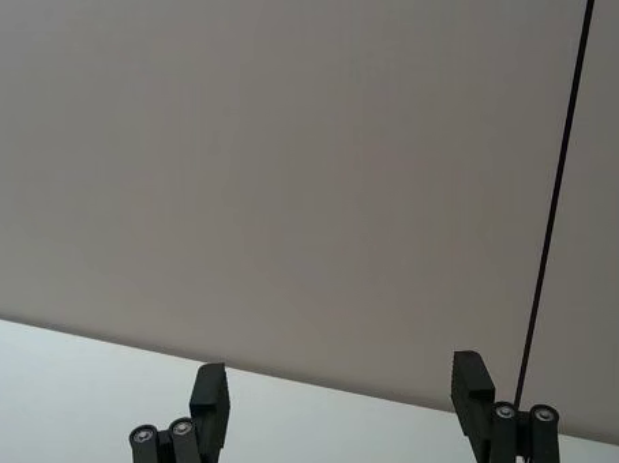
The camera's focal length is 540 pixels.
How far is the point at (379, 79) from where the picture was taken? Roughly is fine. Around 15 inches.
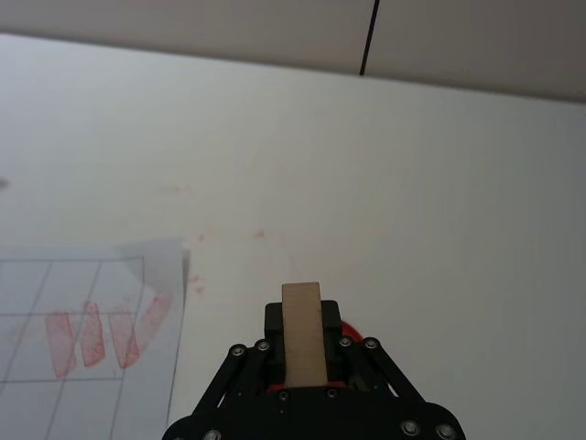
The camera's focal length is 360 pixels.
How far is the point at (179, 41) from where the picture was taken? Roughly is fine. Around 15 inches.
